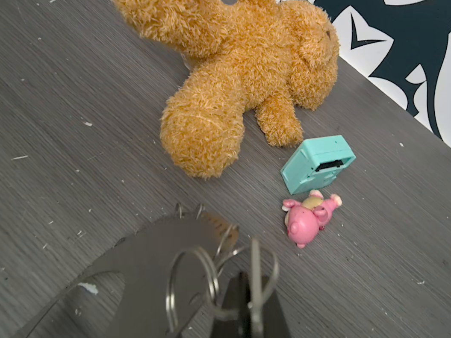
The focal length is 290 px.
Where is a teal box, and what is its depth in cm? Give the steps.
Location: (322, 157)
Edges: (282, 177), (350, 148)
Size in the image = sqrt((350 - 282)^2 + (177 - 148)^2) = 74 px
Real size ≈ 7.9 cm
Distance = focal length * real size / size in the image = 290 * 7.9 / 74 = 31.0 cm
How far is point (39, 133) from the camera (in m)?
0.251
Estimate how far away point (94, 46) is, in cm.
33.3
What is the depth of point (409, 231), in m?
0.368
